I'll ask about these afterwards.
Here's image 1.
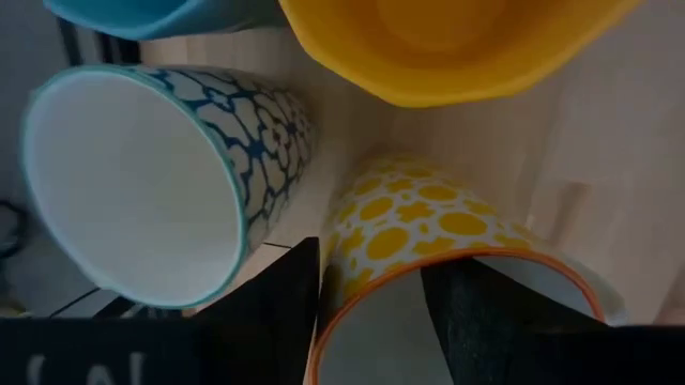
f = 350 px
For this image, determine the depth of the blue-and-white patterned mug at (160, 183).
104 mm
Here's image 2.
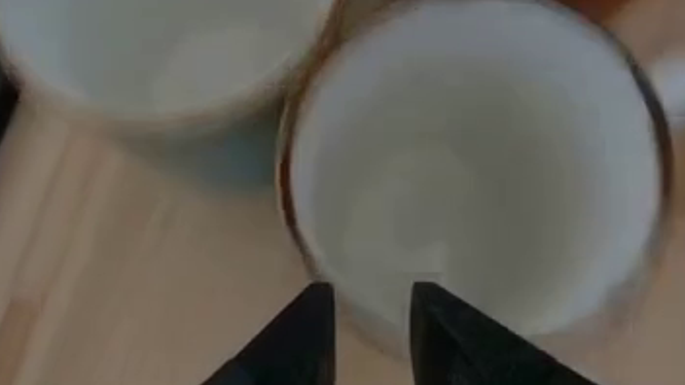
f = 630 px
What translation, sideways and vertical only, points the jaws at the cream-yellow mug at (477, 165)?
26 mm to the right / 13 mm up
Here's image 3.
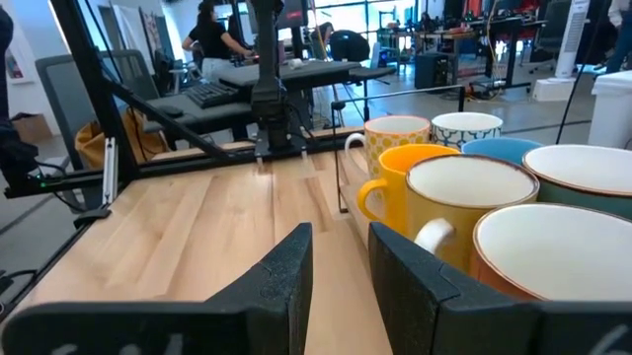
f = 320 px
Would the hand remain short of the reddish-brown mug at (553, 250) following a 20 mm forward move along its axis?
Yes
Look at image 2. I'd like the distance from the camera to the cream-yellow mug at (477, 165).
152 mm
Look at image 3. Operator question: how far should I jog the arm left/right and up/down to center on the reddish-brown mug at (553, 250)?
121 mm to the right / 43 mm down
